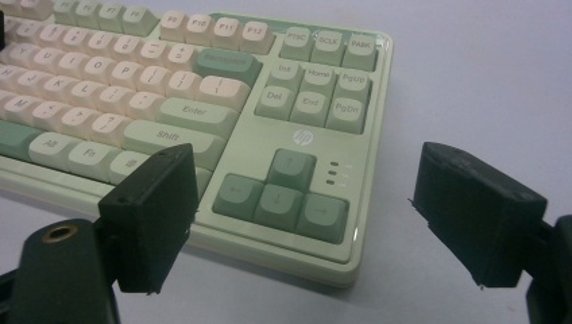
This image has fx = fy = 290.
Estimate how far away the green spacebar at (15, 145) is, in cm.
15.4
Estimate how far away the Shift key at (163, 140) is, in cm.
14.6
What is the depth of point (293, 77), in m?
0.158
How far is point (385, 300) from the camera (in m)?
0.128
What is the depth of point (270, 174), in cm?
13.5
